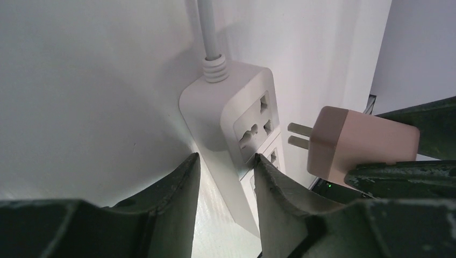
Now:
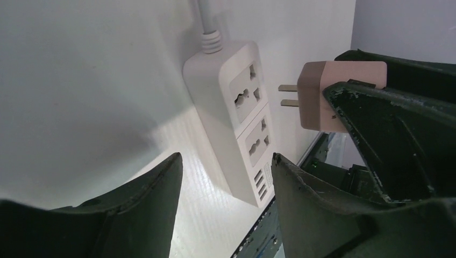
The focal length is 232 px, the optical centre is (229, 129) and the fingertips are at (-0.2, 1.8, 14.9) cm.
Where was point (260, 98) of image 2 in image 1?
[271, 130]
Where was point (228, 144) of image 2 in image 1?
[232, 182]
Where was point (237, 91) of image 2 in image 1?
[244, 129]
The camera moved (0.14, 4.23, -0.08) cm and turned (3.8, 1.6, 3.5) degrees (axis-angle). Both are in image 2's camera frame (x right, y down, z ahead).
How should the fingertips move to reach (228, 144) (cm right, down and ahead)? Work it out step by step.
In image 1: (232, 182)
Lens distortion: small
Corrected for the turn = (232, 182) rotated by (-3.8, -1.6, -3.5) degrees = (229, 198)
Parallax in y = 198 - 144 = 54 px
Pixels from centre = 198 - 129 = 69 px
Depth = (focal length * move down - pixels from centre * move ahead) / parallax = (232 * 4.23 - 69 * (-0.08)) / 54 = (981.36 - (-5.52)) / 54 = 986.88 / 54 = 18.3 cm
Right of the camera = (x - centre x) * depth / focal length = (228 - 229) * 18.3 / 232 = -0.1 cm
Down from the camera = (y - centre y) * depth / focal length = (144 - 129) * 18.3 / 232 = 1.2 cm
From the fingertips = (right, down, depth) - fingertips = (-0.1, 1.2, 18.3) - (-0.2, 1.8, 14.9) = (0.1, -0.6, 3.4) cm
Is that point where the fingertips would close? no
